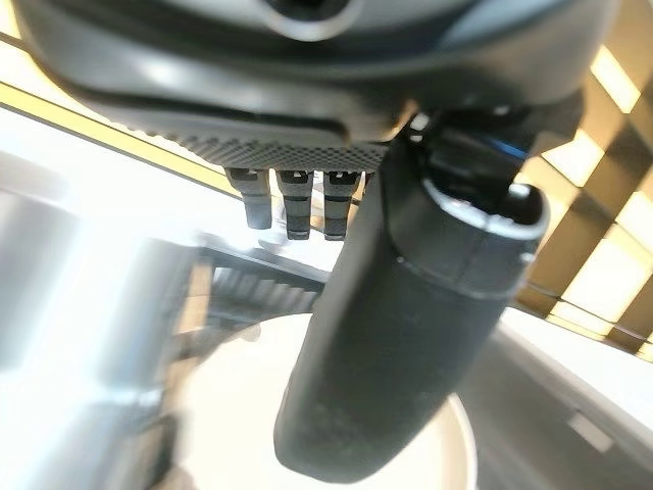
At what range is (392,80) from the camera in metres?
0.049

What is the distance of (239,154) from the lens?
72 mm

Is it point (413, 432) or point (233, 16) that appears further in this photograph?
point (413, 432)

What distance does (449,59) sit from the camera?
4.5cm

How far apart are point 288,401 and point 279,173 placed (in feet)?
0.289

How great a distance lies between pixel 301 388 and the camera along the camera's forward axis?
0.222 feet

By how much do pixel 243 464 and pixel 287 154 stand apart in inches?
8.12

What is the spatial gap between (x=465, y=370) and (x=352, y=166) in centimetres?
5.1

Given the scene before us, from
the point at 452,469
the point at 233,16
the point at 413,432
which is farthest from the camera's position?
the point at 452,469

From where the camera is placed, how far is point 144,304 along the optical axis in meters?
0.248

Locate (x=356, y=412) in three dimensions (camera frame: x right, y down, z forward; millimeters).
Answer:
(3, 31, 63)

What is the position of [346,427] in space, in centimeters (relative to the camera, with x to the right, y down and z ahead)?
(0.1, 3.5, 6.5)

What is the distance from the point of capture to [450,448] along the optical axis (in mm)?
230

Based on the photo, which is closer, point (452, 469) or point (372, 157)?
point (372, 157)

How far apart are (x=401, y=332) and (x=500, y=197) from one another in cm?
2.7

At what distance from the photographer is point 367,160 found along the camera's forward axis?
0.237 ft

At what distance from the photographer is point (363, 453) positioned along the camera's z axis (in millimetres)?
68

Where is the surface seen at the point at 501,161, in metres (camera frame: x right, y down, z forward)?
(0.025, -0.015, 0.049)

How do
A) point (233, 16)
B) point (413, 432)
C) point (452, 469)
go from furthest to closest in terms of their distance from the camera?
point (452, 469)
point (413, 432)
point (233, 16)

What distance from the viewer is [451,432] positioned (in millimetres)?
233

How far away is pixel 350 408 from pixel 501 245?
42mm

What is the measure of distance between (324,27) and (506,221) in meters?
0.038

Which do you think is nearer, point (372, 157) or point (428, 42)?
point (428, 42)
